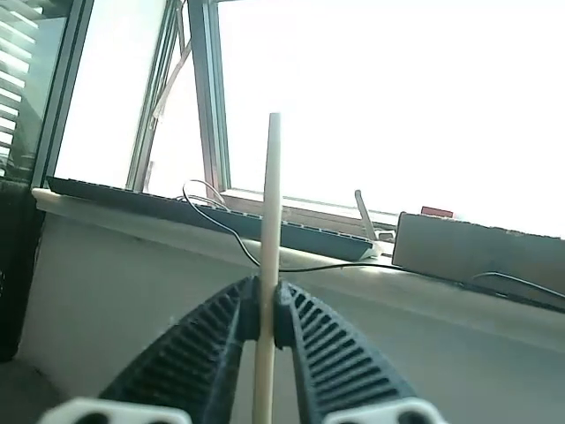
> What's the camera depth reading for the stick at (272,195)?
approximately 125 mm
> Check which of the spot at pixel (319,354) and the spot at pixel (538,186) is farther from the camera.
the spot at pixel (538,186)
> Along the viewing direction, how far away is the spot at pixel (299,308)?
approximately 112 mm
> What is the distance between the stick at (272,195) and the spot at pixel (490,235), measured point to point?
approximately 273 mm
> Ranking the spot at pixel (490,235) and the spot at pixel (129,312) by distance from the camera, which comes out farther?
the spot at pixel (129,312)
